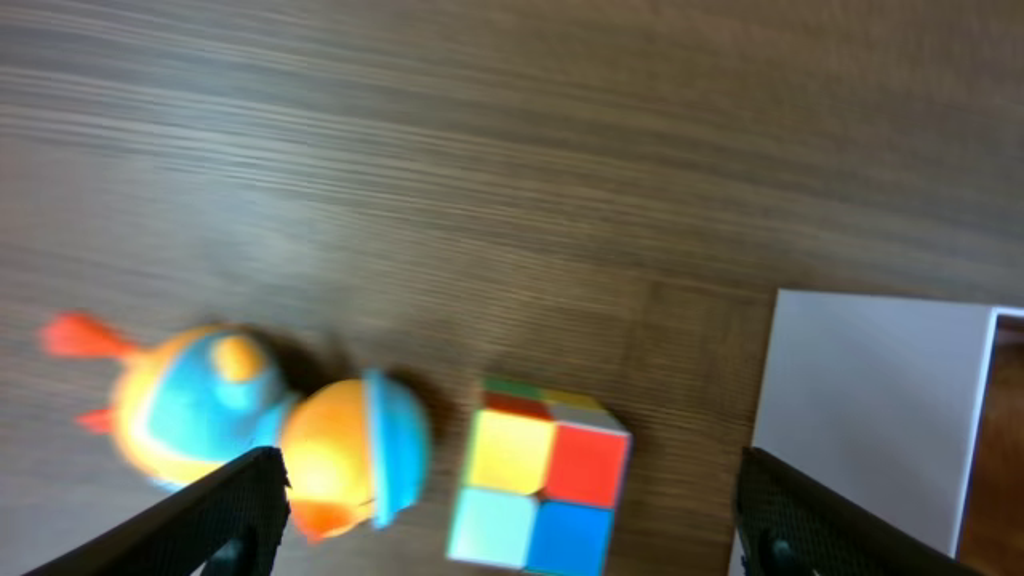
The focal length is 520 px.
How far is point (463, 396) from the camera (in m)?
0.21
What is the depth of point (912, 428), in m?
0.14
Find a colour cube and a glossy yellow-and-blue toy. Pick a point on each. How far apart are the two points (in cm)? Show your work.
Colour cube: pixel (549, 445), depth ≈ 16.5 cm
Glossy yellow-and-blue toy: pixel (204, 405), depth ≈ 15.8 cm
Difference across the image ≈ 10.7 cm
Depth difference = 16.5 - 15.8 = 0.7 cm
Total distance = √(difference across the image² + depth difference²) = √(10.7² + 0.7²) = 10.7 cm
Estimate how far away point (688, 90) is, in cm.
21.5
